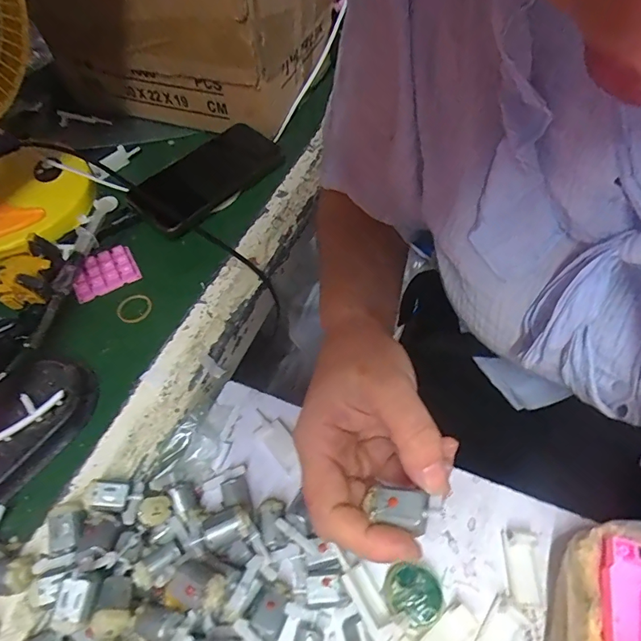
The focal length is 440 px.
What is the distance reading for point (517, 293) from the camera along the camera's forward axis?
26.6cm

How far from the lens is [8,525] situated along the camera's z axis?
11.82 inches

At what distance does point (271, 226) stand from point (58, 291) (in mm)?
202

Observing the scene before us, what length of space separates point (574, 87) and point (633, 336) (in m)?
0.133

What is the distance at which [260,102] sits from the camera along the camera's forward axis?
50.2cm

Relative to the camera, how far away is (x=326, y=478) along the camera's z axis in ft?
0.673

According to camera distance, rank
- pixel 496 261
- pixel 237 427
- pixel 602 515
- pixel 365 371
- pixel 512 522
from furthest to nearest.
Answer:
pixel 602 515 → pixel 237 427 → pixel 512 522 → pixel 496 261 → pixel 365 371

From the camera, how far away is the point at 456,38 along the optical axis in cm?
21.4

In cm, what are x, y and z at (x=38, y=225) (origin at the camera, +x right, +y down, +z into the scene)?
(-28.0, -9.5, 43.9)

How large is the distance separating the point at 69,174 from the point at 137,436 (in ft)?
1.061

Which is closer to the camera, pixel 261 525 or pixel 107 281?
pixel 261 525

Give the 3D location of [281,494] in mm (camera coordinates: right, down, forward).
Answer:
(-27, 121, 307)

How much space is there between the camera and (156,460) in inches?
12.37

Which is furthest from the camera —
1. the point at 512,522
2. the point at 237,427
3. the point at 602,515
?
the point at 602,515

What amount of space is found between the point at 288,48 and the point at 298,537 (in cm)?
50.1

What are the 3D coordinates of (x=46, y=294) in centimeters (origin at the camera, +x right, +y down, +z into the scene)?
(-24.3, -2.3, 39.2)

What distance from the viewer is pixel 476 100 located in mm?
221

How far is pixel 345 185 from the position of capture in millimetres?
365

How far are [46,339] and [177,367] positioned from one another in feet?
0.413

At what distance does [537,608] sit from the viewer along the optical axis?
260 millimetres

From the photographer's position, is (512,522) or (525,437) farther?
(525,437)

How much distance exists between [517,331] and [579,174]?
0.360ft
